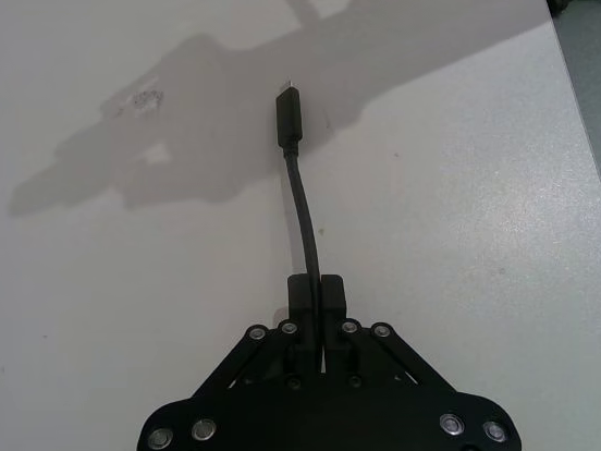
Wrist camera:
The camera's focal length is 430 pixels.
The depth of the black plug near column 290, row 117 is 19.8 cm.
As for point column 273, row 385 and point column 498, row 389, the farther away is point column 498, row 389.
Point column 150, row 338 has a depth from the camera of 19.2 cm.
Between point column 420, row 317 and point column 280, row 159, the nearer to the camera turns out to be point column 420, row 317.
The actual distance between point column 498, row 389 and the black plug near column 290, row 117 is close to 14.1 cm.
